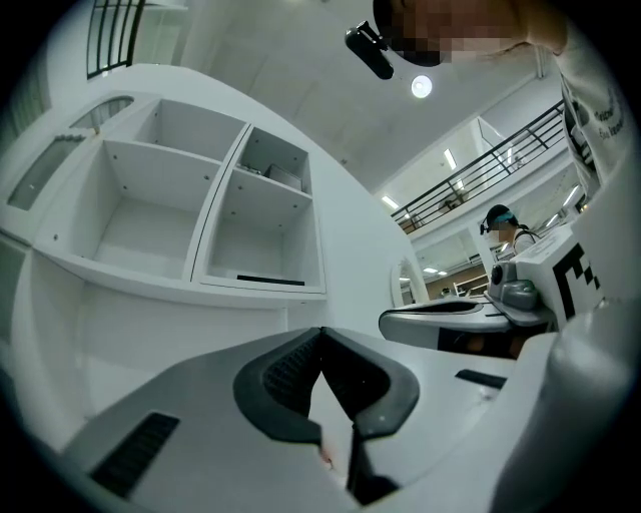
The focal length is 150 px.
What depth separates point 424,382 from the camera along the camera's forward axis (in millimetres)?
41
